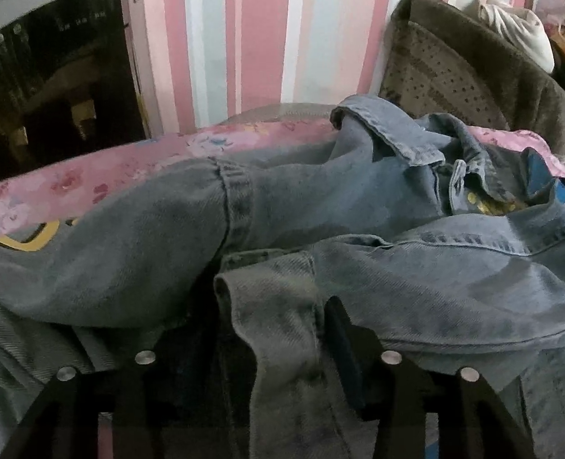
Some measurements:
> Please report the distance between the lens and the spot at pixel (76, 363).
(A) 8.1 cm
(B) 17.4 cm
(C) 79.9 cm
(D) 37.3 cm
(A) 8.1 cm
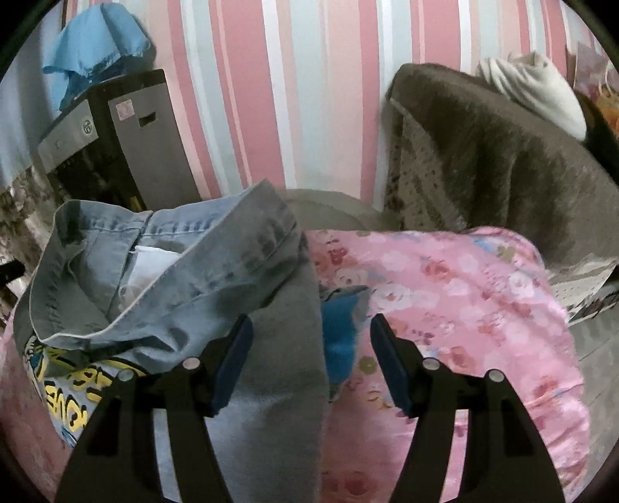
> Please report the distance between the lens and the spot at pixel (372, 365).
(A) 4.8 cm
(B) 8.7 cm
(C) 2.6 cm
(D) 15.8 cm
(D) 15.8 cm
